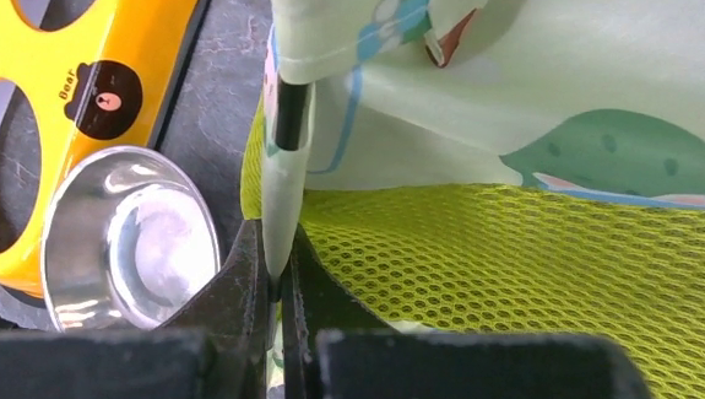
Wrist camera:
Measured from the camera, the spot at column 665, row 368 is 17.0 centimeters away.
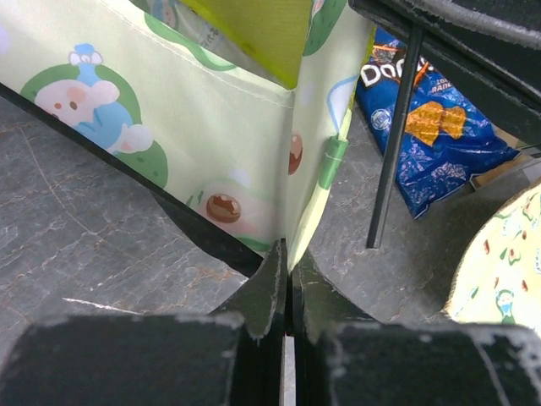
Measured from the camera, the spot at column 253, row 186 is 15.0 centimeters away.
